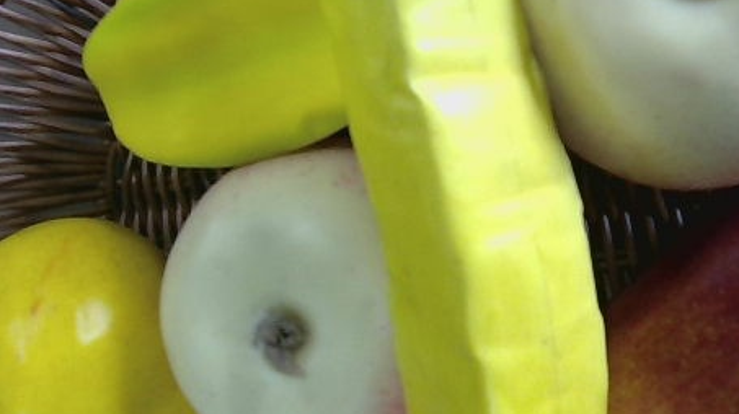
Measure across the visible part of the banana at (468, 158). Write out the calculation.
Physical size ≈ 3.6 cm
Edges: (366, 174), (560, 144)
Size in pixels = √((560 - 366)² + (174 - 144)²) = 196 px
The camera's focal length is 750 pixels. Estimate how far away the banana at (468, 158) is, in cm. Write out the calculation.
Depth = focal length · physical size / size in pixels = 750 · 3.6 / 196 = 13.8 cm
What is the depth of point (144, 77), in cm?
18.3
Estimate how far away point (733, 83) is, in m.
0.129
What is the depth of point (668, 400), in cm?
15.3
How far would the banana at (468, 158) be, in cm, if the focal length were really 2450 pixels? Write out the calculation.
Depth = focal length · physical size / size in pixels = 2450 · 3.6 / 196 = 45.0 cm
